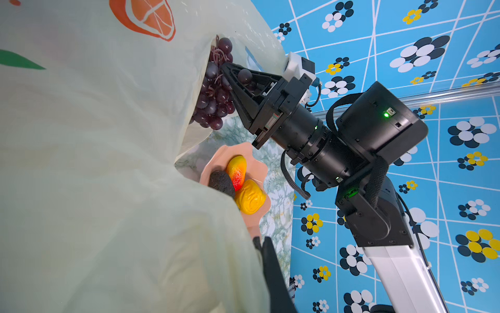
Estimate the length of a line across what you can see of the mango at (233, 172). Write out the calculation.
Physical size ≈ 4.7 cm
Opposite edges: (225, 171), (245, 174)
Size in the image = √((245 - 225)² + (174 - 171)²) = 20 px
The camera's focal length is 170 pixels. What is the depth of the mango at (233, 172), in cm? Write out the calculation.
Distance from the camera = focal length × physical size / size in the image = 170 × 4.7 / 20 = 40.0 cm
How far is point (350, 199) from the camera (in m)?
0.185
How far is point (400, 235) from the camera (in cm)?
18.7
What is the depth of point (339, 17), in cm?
47.2
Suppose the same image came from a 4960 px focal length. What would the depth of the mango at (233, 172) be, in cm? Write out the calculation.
Distance from the camera = focal length × physical size / size in the image = 4960 × 4.7 / 20 = 1165.6 cm
